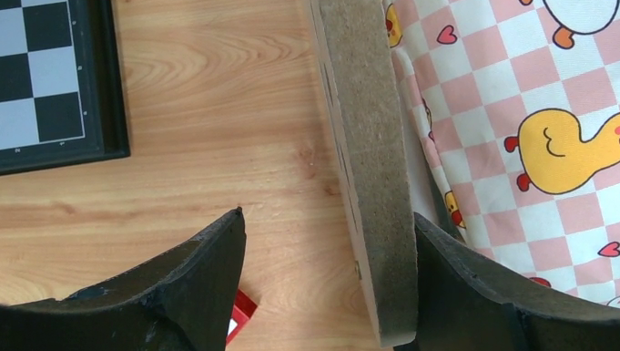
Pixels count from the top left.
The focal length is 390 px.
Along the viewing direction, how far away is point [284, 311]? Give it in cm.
33.4 centimetres
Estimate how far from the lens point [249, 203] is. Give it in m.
0.338 metres
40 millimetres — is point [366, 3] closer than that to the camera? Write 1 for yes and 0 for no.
0
